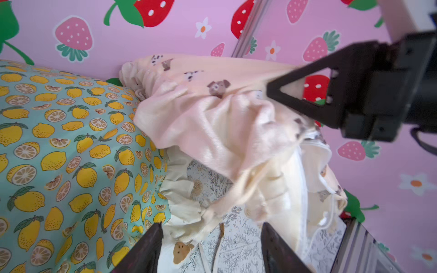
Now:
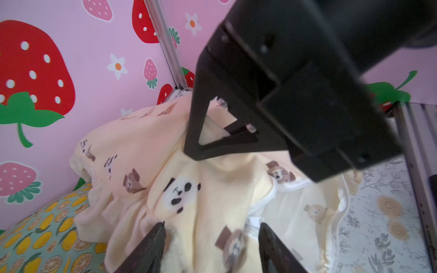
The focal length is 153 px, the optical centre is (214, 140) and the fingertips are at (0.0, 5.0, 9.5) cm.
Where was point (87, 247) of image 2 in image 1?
[131, 132]
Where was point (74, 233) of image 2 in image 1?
[122, 116]
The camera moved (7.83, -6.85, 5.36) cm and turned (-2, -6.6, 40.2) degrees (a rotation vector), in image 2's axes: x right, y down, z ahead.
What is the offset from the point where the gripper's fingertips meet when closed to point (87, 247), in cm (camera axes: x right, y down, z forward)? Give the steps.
Same point in image 1: (131, 132)
Lens distortion: small
With the camera's turn undone = (131, 132) rotated by (2, 6.6, -40.2) degrees = (163, 174)
Shift in x = 163 − 87 = 76 px
Pixels from centre = 163 − 214 = -51 px
Depth = (focal length × move right − pixels from centre × move ahead) ÷ shift = (153 × 7.83 − (-51) × 5.36) ÷ 76 = (1197.99 − (-273.36)) ÷ 76 = 1471.35 ÷ 76 = 19.4 cm
Right of the camera ≈ -16.1 cm
Down from the camera ≈ 12.9 cm
Offset = (right, down, depth) − fingertips = (-16.1, 12.9, 19.4) − (0.0, 5.0, 9.5) = (-16.1, 7.9, 9.9) cm
Between the fingers? no
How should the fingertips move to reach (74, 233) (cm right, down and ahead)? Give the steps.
Same point in image 1: (122, 116)
Lens distortion: small
With the camera's turn undone = (122, 116) rotated by (2, 6.6, -40.2) degrees = (147, 168)
Shift in x = 147 − 74 = 73 px
Pixels from centre = 147 − 214 = -67 px
Depth = (focal length × move right − pixels from centre × move ahead) ÷ shift = (153 × 7.83 − (-67) × 5.36) ÷ 73 = (1197.99 − (-359.12)) ÷ 73 = 1557.11 ÷ 73 = 21.3 cm
Right of the camera ≈ -19.5 cm
Down from the camera ≈ 12.2 cm
Offset = (right, down, depth) − fingertips = (-19.5, 12.2, 21.3) − (0.0, 5.0, 9.5) = (-19.5, 7.2, 11.8) cm
Between the fingers? no
